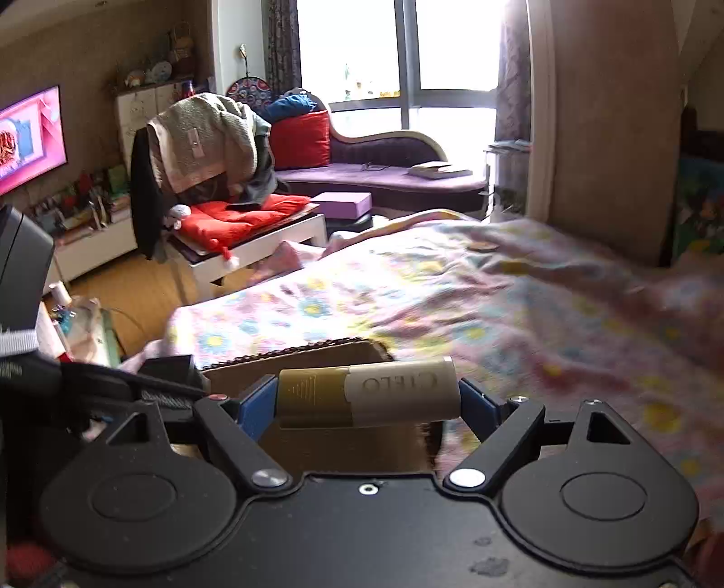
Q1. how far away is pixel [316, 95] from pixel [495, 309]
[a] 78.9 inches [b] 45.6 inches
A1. a

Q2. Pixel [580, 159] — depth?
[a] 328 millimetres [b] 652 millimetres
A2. b

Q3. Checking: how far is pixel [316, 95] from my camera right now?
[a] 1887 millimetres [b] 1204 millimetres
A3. a

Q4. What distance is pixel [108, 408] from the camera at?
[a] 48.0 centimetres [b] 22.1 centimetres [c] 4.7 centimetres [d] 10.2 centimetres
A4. d

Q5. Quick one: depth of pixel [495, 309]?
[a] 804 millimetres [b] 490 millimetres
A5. b

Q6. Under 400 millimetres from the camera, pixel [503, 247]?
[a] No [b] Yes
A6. a

